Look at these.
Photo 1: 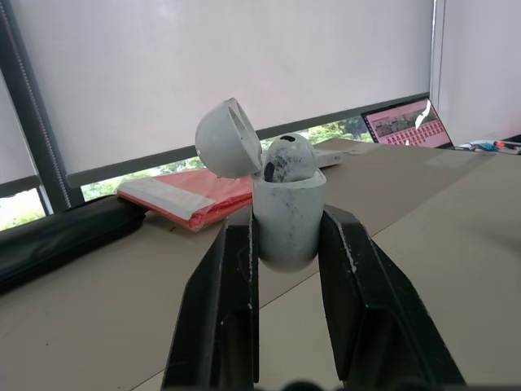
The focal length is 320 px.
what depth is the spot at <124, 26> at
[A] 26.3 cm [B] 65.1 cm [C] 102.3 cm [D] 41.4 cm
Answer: B
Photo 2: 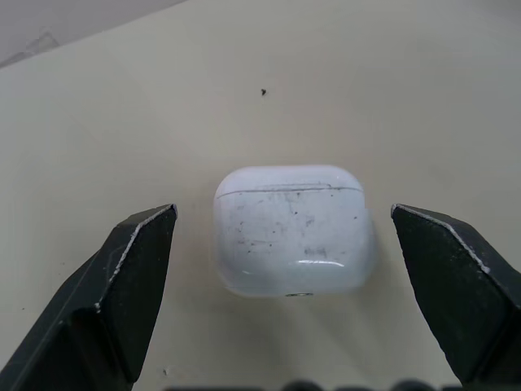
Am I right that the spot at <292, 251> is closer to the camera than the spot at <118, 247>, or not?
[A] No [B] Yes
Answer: A
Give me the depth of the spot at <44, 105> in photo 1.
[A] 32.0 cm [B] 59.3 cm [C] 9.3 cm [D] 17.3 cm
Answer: B
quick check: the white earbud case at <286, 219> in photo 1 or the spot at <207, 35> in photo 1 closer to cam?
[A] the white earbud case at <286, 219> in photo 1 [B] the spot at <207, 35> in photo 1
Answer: A
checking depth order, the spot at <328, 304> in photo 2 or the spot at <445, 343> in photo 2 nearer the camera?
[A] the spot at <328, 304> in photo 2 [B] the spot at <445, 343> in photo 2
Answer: B
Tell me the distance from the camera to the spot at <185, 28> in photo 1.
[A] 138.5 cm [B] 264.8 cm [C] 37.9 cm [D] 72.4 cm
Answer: D
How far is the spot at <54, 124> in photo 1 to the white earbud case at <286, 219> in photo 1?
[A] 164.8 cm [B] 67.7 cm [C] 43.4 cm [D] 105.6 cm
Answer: B
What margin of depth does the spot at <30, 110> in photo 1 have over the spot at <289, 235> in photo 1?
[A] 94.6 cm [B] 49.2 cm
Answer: B
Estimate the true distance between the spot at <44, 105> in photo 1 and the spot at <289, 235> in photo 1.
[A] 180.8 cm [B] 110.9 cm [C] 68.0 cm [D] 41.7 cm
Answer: C
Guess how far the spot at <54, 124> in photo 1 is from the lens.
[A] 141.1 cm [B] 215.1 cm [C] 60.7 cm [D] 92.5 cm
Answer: C
